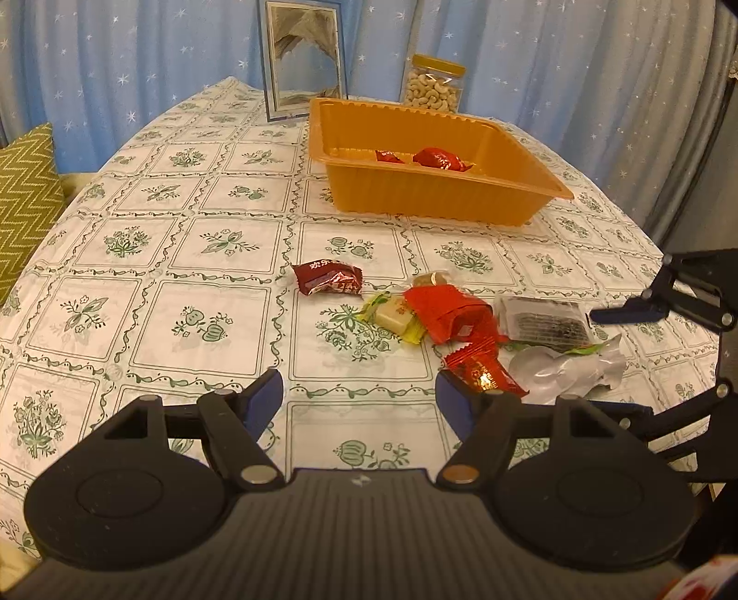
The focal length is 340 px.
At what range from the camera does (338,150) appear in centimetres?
42.8

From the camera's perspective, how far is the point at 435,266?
0.280 metres

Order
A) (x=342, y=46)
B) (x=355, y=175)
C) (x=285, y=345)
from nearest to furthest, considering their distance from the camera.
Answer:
(x=285, y=345) → (x=355, y=175) → (x=342, y=46)

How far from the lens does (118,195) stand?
30.2 cm

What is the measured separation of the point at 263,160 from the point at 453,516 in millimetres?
415

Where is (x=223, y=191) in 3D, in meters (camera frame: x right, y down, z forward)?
(-0.140, -0.103, 0.325)

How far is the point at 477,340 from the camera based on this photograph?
0.687ft

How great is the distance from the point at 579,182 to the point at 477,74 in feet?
1.481

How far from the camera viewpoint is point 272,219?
299 millimetres

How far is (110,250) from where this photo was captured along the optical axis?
24.1 centimetres

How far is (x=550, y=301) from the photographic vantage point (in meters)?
0.236

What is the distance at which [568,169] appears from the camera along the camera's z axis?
1.834 ft

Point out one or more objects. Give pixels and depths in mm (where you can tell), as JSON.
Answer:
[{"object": "silver wrapper", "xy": [562, 369], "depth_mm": 189}, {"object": "yellow-green wrapped sweet", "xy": [392, 316], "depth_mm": 220}, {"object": "green zigzag cushion", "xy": [27, 194]}, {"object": "floral tablecloth", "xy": [184, 276], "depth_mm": 233}, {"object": "orange tray", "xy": [428, 203], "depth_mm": 318}, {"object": "dark red packet", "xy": [327, 276], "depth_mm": 233}]

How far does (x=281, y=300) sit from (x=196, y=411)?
0.487ft

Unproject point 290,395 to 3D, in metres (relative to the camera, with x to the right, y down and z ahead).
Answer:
(-0.038, 0.057, 0.181)

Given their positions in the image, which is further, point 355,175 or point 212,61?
point 212,61

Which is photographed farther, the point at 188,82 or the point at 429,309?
the point at 188,82

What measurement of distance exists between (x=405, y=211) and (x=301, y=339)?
0.178m
